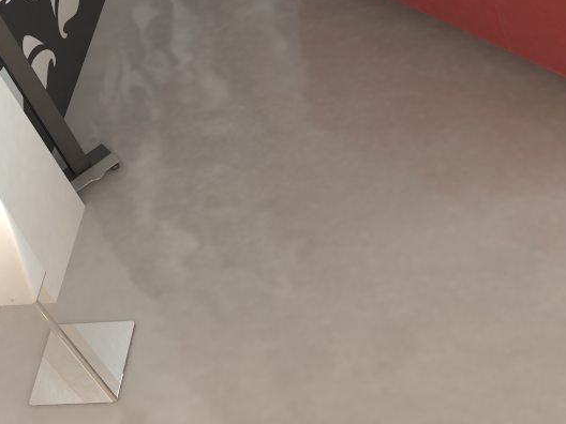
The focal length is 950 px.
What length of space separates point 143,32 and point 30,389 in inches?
63.9

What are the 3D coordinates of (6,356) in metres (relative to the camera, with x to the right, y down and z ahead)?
(-0.86, 0.45, 3.06)

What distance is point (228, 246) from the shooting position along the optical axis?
312 centimetres

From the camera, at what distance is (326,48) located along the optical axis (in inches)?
143

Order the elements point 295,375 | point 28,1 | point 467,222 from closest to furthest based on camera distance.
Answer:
point 295,375 → point 467,222 → point 28,1

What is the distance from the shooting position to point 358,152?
10.6ft

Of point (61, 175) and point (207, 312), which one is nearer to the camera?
point (207, 312)

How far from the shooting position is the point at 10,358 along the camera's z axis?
3.05 metres

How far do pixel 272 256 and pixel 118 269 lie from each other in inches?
20.5

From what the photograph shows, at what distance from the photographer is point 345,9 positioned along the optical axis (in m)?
3.74

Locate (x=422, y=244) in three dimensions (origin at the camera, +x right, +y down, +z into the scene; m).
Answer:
(0.43, 0.10, 2.93)

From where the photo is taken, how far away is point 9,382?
3.00 metres

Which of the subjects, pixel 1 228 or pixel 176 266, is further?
pixel 176 266

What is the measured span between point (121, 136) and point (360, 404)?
1.48 m

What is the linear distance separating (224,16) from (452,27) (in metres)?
0.95

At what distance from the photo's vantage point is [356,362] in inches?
107

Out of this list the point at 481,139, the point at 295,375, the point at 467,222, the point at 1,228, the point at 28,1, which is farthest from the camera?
the point at 28,1

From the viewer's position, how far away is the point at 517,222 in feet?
9.50

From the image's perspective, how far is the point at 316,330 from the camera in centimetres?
283

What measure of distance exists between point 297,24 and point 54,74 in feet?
3.09

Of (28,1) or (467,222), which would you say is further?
(28,1)

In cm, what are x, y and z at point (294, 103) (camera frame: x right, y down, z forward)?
(4, -40, 347)

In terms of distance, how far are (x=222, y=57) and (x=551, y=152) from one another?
1371 millimetres
